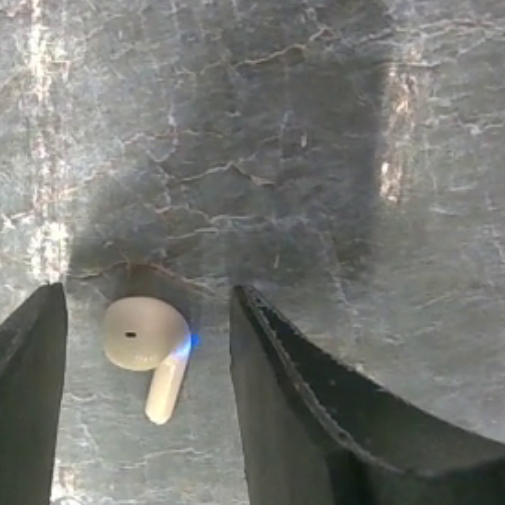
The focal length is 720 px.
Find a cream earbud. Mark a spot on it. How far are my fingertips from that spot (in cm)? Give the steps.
Where the fingertips would meet: at (149, 303), depth ≈ 14.9 cm
Cream earbud: at (147, 331), depth ≈ 15.3 cm
Forward = object depth - fingertip depth = 15.3 - 14.9 = 0.4 cm
Right of the fingertips ≈ 0.0 cm
Down from the fingertips ≈ 0.6 cm
Total distance = sqrt(forward^2 + right^2 + down^2) = sqrt(0.4^2 + 0.0^2 + 0.6^2) = 0.7 cm
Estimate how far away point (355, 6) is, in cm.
13.0
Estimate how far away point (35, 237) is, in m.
0.15
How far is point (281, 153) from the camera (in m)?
0.14
